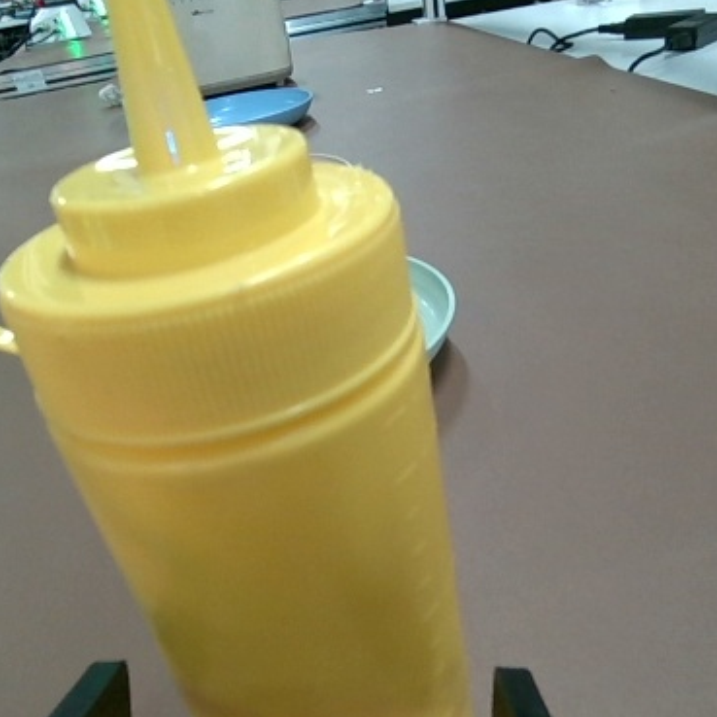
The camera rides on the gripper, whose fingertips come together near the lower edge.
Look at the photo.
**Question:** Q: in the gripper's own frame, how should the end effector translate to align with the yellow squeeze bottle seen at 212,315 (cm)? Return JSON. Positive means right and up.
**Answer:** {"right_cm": -0.8, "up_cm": 8.0}

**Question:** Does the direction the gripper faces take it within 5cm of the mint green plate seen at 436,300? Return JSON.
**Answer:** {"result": false}

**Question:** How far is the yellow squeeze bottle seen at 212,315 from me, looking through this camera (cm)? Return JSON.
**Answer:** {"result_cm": 9.0}

